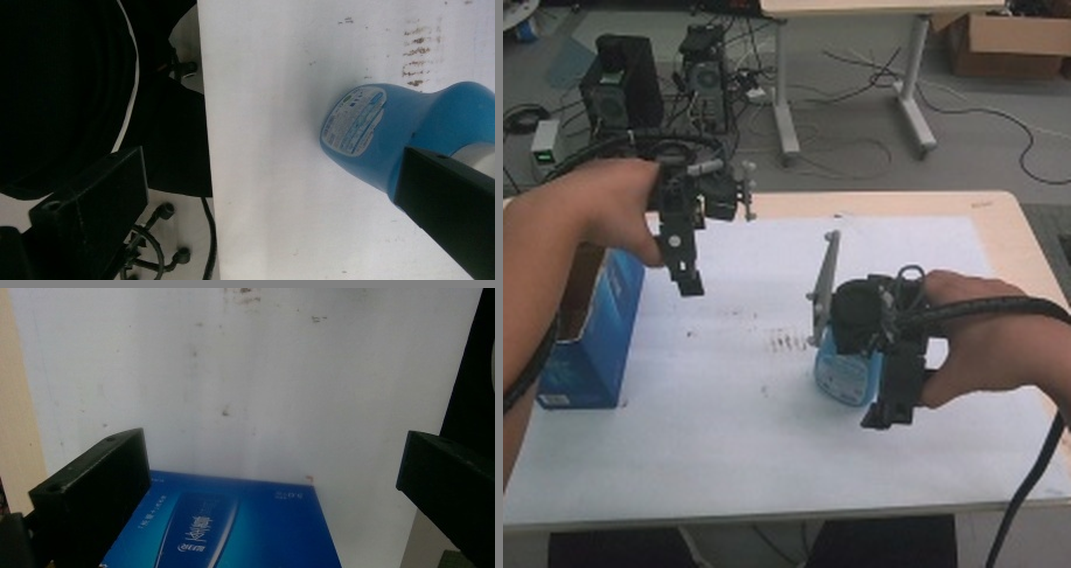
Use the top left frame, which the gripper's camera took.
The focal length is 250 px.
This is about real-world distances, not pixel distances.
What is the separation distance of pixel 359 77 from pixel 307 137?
0.087 metres

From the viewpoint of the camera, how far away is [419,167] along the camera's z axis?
86 millimetres

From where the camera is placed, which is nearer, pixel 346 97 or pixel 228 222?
pixel 346 97

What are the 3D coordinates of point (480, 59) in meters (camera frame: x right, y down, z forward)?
(0.255, -0.089, 0.275)

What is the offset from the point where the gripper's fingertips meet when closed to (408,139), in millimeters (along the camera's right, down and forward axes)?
(76, -9, 21)

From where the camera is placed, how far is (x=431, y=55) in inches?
10.83

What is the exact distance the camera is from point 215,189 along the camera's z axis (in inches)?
12.13

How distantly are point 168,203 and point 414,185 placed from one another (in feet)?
3.391

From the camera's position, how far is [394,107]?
0.176 metres

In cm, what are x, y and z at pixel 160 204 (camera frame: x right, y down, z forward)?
(-34.6, 25.9, 101.8)

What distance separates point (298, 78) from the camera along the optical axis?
0.283m

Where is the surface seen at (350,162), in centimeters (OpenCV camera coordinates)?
(8.4, 1.8, 20.3)

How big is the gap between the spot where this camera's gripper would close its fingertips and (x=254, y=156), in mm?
188

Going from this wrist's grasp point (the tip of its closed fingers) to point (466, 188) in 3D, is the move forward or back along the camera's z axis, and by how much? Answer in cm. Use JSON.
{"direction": "back", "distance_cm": 4.4}

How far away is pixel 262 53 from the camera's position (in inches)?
10.99

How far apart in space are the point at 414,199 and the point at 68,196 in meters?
0.107

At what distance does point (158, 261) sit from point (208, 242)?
0.202 m

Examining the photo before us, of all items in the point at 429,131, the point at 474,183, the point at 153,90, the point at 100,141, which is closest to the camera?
the point at 474,183

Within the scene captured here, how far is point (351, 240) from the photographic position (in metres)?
0.318

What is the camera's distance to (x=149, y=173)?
0.408 m

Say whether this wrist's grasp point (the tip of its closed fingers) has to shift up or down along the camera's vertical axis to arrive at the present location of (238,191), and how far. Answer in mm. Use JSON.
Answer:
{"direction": "down", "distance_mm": 54}

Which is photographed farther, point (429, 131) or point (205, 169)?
point (205, 169)

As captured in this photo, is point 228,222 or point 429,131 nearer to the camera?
point 429,131

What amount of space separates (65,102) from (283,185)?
0.905 feet

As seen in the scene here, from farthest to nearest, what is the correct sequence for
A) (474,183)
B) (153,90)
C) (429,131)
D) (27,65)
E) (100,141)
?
(153,90) → (100,141) → (27,65) → (429,131) → (474,183)

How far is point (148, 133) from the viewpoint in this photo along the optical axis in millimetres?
398

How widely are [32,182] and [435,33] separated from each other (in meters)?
0.511
